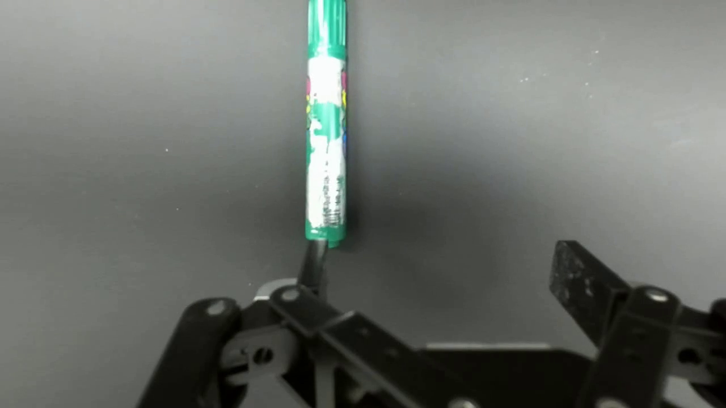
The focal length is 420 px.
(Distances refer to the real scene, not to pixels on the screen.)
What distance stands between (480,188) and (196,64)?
0.486ft

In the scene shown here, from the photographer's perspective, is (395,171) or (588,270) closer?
(588,270)

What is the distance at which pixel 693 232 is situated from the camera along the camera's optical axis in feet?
0.675

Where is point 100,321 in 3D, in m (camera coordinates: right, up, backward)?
(-0.143, -0.062, -0.225)

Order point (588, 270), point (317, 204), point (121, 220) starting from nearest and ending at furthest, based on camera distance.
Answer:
1. point (588, 270)
2. point (317, 204)
3. point (121, 220)

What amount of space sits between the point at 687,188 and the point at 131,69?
27.2 cm

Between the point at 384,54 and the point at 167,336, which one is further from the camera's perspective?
the point at 167,336

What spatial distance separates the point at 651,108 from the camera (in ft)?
0.639

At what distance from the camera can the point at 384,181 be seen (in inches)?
8.07

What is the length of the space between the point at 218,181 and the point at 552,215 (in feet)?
0.547

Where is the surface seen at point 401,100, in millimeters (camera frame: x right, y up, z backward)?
(17, 50, -197)

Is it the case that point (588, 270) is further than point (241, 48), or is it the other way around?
point (241, 48)

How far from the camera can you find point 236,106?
19.9cm

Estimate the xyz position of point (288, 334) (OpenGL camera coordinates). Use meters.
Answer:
(-0.020, -0.034, -0.110)

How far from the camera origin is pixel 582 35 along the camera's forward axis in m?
0.189

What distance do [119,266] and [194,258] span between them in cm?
4.0

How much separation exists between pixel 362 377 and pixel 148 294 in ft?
0.590

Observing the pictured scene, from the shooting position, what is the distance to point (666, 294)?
116mm

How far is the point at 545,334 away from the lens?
0.718 feet

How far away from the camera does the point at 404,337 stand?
0.222 m

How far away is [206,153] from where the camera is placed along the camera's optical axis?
204mm

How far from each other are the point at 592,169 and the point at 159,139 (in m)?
0.211

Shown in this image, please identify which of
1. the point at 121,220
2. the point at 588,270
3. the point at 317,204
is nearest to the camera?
the point at 588,270
